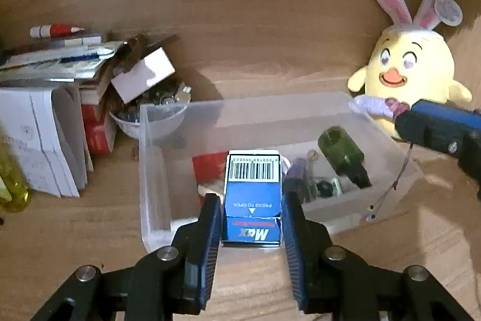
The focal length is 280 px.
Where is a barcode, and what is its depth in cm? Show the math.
Location: (246, 168)
Endpoints: (229, 169), (278, 169)
Apparent span = 278 - 229 = 49 px
True span: about 2.4 cm
Depth = focal length * true span / apparent span = 280 * 2.4 / 49 = 13.7 cm
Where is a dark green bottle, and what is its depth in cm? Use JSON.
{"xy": [343, 154], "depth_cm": 30.9}
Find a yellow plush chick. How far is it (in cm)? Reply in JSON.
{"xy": [410, 67], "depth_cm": 33.2}
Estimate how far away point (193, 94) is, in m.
0.406
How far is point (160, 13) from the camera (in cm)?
32.4
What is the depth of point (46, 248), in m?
0.201
